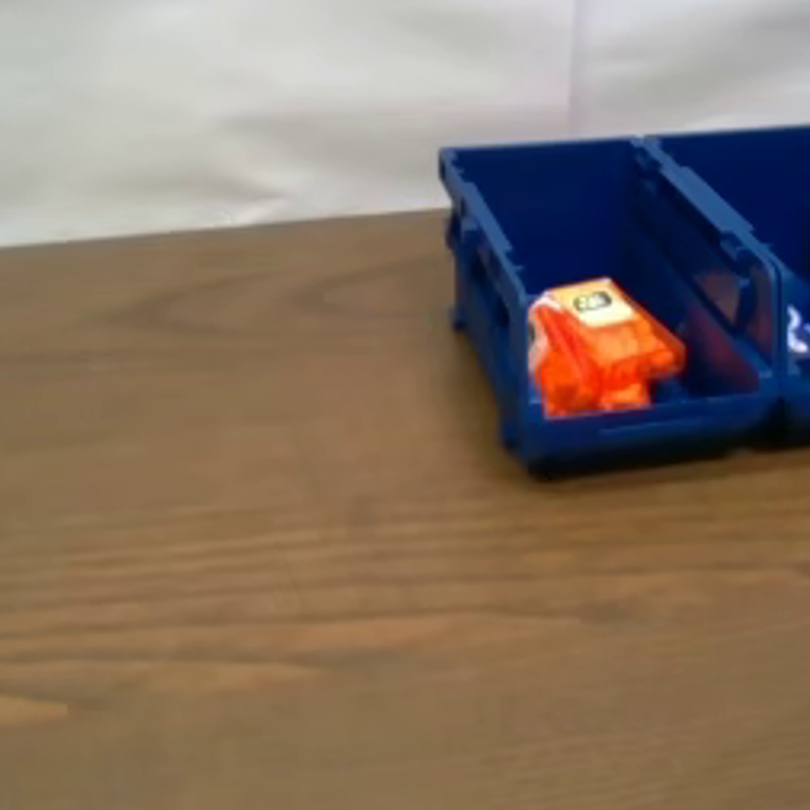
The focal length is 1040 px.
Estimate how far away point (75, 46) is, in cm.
53.6
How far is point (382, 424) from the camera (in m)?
0.44
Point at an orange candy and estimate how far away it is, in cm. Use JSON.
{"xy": [600, 350], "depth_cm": 40.8}
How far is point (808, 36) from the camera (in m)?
0.61
